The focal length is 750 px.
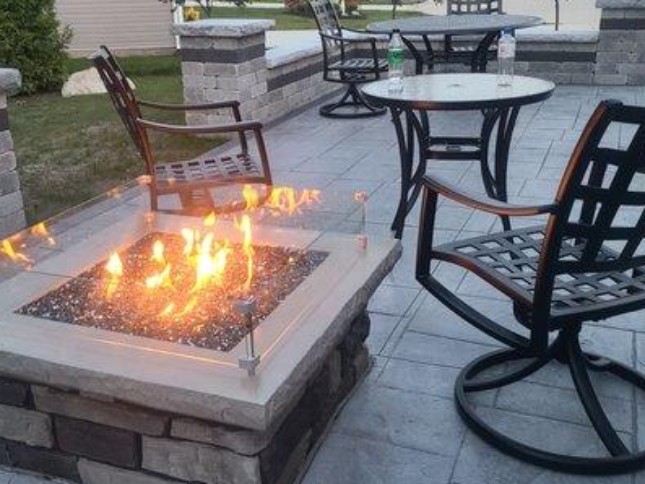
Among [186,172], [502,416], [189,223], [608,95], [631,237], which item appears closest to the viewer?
[631,237]

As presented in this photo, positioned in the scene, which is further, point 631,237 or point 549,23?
point 549,23

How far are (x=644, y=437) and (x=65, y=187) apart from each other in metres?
4.07

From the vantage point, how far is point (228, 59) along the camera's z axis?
20.2 ft

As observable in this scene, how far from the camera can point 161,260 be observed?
250 centimetres

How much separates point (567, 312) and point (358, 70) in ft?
16.6

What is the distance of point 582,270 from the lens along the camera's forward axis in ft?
6.49

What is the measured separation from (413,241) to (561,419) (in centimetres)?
162

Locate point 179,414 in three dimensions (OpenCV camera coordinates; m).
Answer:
(-0.36, 0.44, 1.88)

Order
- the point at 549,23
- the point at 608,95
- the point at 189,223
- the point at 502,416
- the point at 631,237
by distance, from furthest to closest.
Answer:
the point at 549,23, the point at 608,95, the point at 189,223, the point at 502,416, the point at 631,237

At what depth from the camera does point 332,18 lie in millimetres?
7115

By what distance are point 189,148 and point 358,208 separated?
364 cm

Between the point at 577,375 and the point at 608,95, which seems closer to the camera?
the point at 577,375

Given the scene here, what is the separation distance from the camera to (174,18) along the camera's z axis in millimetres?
12656

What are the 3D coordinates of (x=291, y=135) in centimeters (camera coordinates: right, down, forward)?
(-26, -89, 626)

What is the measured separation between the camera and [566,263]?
1966 mm

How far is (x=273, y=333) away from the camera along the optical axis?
196 cm

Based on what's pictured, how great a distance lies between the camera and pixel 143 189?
3.43m

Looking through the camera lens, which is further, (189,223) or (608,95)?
(608,95)

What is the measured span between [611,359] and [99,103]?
683 cm

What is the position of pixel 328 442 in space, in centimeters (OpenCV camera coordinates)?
(2, 61, 228)

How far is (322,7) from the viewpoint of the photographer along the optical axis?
693 centimetres

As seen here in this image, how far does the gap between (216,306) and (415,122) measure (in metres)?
1.89
